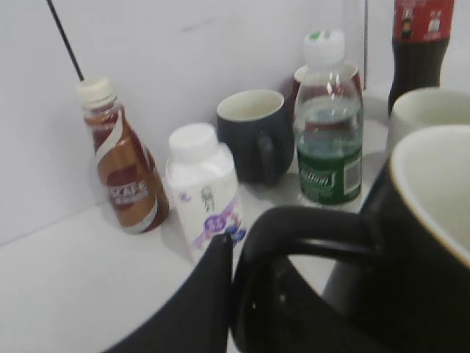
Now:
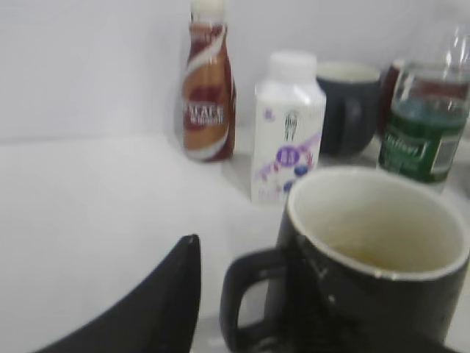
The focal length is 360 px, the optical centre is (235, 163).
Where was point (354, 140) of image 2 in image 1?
[275, 171]
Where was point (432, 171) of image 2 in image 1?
[346, 193]
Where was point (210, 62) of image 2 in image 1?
[116, 146]
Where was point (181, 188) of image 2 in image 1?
[127, 274]
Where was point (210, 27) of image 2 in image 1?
[105, 116]
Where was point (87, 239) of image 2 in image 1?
out of view
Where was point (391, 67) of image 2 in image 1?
[294, 80]
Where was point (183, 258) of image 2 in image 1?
on the gripper
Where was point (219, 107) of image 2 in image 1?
[140, 183]
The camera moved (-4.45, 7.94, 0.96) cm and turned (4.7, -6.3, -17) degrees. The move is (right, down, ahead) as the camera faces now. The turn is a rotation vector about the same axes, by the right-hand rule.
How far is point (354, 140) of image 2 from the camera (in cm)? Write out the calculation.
Same point in image 1: (275, 171)
Lens distortion: small
Corrected for the turn = (275, 171) rotated by (-4.7, 6.3, 17) degrees = (307, 218)
Disparity in y = 218 − 140 = 78 px
Pixels from centre = 218 − 163 = 55 px
Depth = (focal length × move down − pixels from centre × move ahead) / disparity = (360 × 7.94 − 55 × 0.96) / 78 = (2858.4 − 52.8) / 78 = 2805.6 / 78 = 36.0 cm
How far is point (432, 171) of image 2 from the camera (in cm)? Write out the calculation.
Same point in image 1: (346, 193)
Lens distortion: small
Corrected for the turn = (346, 193) rotated by (-4.7, 6.3, 17) degrees = (373, 263)
Disparity in y = 263 − 171 = 92 px
Pixels from centre = 263 − 163 = 100 px
Depth = (focal length × move down − pixels from centre × move ahead) / disparity = (360 × 7.94 − 100 × 0.96) / 92 = (2858.4 − 96) / 92 = 2762.4 / 92 = 30.0 cm
